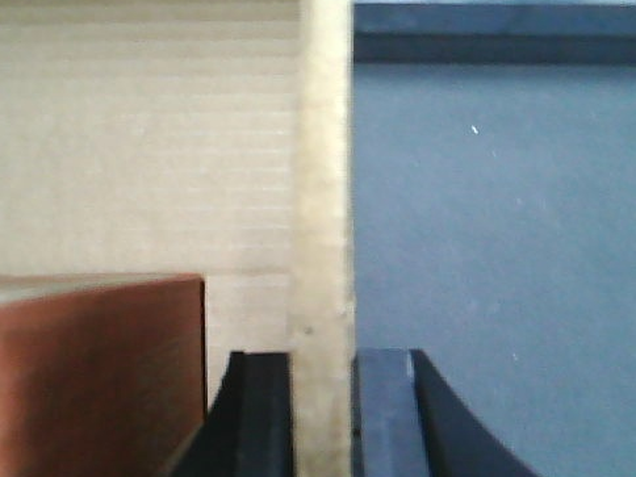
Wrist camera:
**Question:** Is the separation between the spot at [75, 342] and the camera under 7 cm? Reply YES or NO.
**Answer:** NO

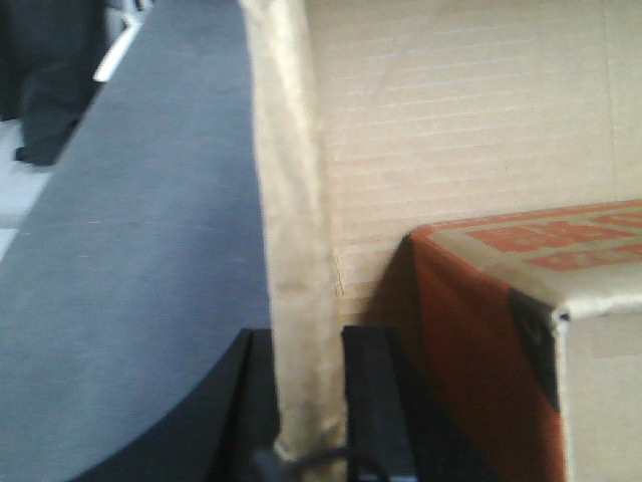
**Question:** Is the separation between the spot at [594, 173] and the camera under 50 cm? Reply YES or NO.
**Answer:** YES

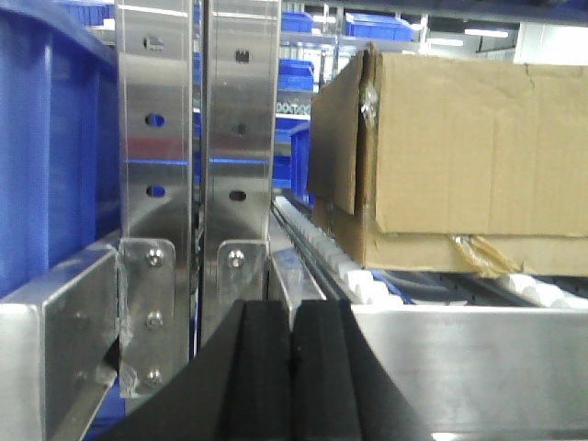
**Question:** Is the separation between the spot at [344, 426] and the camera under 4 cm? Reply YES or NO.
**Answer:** NO

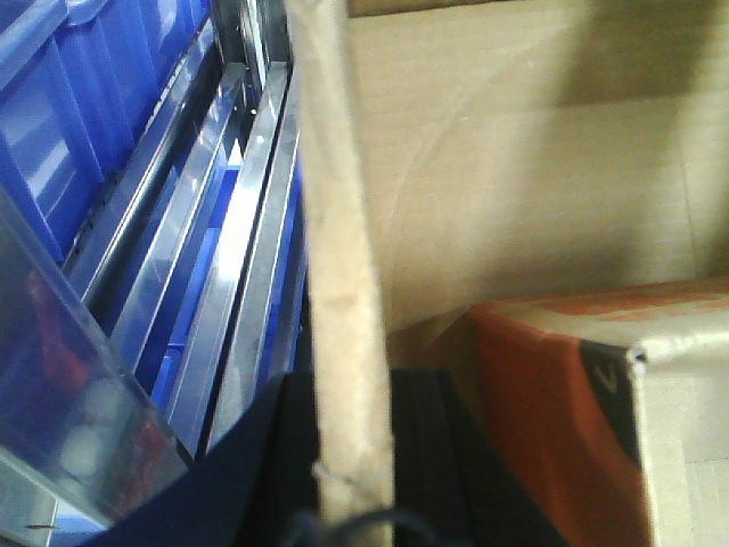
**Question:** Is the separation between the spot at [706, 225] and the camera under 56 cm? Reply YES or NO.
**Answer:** YES

